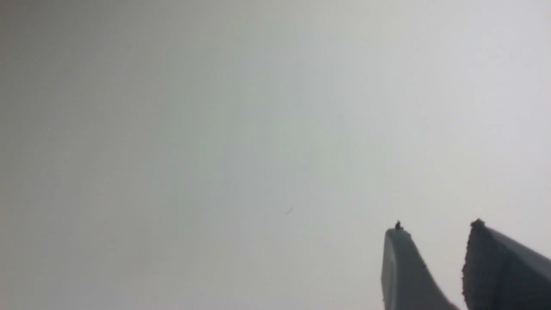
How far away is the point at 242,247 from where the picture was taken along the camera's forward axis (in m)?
0.453

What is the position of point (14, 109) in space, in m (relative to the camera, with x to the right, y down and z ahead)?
(-0.337, -0.066, 0.490)

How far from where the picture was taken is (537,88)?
44.6 cm

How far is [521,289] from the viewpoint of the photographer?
0.082 m

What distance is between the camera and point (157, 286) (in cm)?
45.6

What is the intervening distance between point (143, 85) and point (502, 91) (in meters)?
0.422

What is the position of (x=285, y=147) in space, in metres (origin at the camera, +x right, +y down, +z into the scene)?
(0.002, -0.018, 0.460)

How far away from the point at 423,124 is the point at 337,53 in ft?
0.430

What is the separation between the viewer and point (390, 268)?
92 millimetres

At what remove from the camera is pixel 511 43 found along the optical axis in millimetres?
452

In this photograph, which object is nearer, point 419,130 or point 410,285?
point 410,285

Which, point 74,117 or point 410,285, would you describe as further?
point 74,117

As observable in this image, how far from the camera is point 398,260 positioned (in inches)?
3.65

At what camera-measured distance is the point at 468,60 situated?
454 mm

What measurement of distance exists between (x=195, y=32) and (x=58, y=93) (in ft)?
0.610

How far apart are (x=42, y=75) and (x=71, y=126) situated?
0.079 meters

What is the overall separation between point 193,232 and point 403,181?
25.0cm

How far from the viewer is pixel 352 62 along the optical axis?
1.522ft

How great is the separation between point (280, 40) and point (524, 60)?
0.283 m

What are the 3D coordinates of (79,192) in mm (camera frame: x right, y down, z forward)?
(-246, 37, 473)
